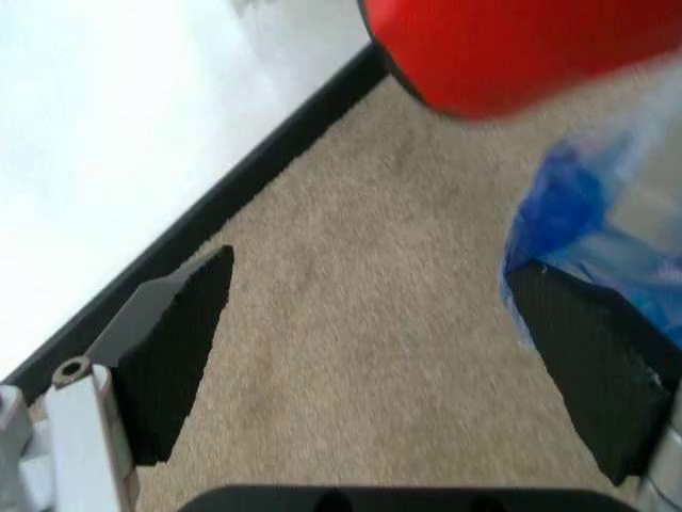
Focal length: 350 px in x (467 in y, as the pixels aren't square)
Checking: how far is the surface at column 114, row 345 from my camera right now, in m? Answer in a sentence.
The camera sees the surface at column 114, row 345 at a depth of 0.076 m.

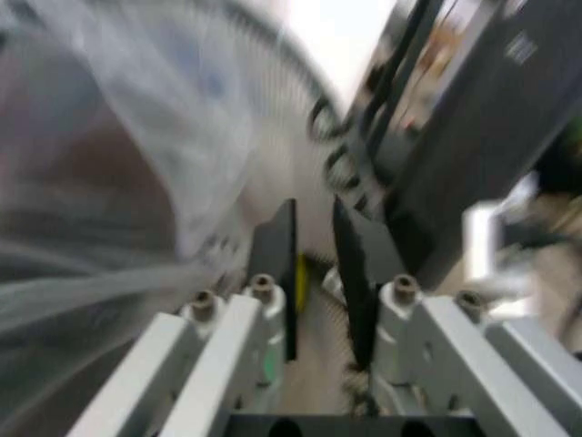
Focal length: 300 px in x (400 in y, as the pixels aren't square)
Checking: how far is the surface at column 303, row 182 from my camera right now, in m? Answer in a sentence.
The camera sees the surface at column 303, row 182 at a depth of 0.229 m.

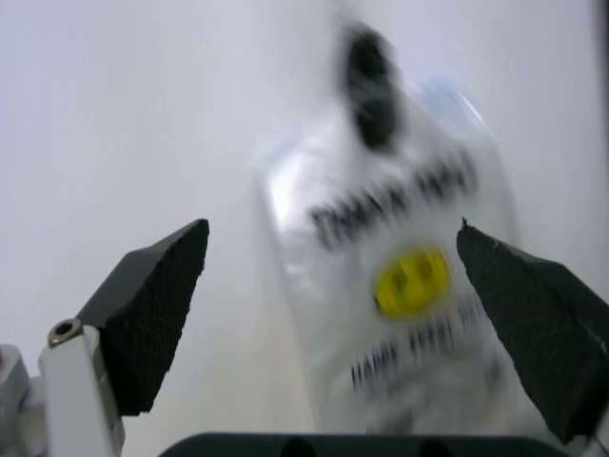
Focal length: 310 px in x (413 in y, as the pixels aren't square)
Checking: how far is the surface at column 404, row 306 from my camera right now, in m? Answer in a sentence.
The camera sees the surface at column 404, row 306 at a depth of 0.395 m.

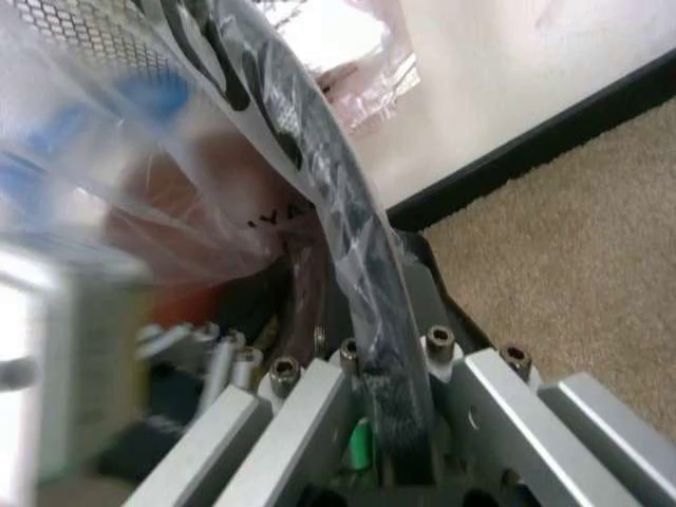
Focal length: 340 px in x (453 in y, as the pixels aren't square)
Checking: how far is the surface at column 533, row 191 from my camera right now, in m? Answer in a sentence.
The camera sees the surface at column 533, row 191 at a depth of 0.451 m.

